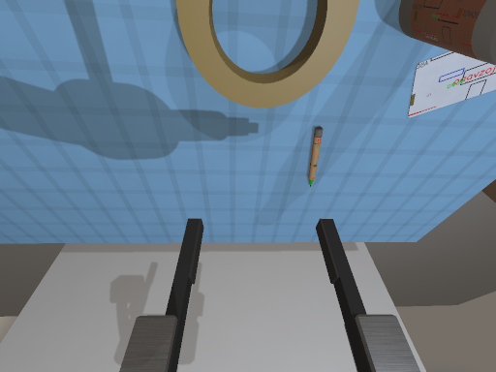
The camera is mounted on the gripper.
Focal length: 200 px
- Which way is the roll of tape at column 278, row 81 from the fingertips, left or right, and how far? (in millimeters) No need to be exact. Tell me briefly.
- That's 16 mm to the right.
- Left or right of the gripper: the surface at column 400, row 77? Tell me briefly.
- I'd say right.
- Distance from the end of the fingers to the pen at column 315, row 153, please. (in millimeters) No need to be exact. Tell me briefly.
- 132 mm, roughly.
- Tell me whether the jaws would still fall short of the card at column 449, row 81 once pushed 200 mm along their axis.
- No.
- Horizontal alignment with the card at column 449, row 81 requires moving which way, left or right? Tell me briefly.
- I'd say right.
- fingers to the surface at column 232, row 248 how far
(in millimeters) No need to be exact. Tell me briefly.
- 441 mm.
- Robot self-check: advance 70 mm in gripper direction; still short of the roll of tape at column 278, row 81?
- Yes.
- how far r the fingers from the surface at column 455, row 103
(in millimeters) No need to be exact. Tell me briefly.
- The gap is 234 mm.
